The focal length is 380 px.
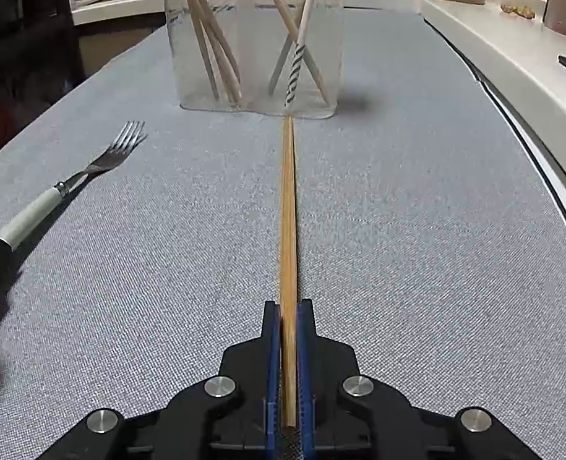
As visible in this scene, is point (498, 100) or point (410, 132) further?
point (498, 100)

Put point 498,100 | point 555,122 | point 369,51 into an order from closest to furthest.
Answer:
point 555,122 → point 498,100 → point 369,51

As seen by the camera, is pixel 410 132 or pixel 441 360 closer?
pixel 441 360

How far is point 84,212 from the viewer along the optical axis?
21.2 cm

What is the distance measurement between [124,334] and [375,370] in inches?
4.14

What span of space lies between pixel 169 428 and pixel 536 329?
160 mm

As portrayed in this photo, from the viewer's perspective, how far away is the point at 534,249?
179mm

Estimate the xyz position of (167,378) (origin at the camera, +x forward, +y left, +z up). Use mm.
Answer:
(134, 45, -58)

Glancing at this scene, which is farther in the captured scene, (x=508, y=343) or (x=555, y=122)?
(x=555, y=122)

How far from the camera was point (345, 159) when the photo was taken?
0.815 feet

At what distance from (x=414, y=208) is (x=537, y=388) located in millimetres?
121

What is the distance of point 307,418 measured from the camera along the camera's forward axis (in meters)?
0.074

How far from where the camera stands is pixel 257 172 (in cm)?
23.8

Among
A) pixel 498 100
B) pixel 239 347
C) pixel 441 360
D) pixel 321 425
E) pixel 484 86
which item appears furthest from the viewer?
pixel 484 86

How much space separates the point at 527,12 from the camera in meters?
0.616

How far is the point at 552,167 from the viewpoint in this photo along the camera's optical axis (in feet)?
0.757

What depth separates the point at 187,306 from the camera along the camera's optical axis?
0.529 ft

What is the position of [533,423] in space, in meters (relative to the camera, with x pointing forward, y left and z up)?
(0.109, -0.097, -0.076)

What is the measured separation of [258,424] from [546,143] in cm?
28.3

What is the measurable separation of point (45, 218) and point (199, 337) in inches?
5.54

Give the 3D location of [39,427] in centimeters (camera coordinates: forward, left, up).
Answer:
(11.2, 9.6, -7.9)

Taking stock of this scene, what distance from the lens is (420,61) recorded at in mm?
409
